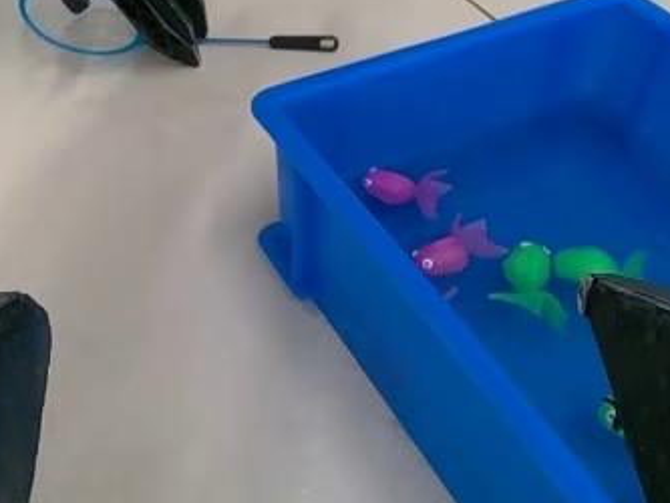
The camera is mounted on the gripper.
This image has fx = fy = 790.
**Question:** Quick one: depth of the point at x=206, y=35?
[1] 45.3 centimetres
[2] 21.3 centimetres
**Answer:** 1

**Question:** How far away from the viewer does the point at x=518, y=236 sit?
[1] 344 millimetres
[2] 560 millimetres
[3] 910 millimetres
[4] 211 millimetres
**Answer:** 1

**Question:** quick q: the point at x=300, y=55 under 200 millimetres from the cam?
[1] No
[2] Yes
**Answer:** 1

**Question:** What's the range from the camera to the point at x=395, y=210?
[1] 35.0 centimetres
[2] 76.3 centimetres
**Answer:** 1

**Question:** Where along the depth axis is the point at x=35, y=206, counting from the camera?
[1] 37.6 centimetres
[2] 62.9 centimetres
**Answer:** 1

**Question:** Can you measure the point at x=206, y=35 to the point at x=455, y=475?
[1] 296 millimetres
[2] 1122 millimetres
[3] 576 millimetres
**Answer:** 1

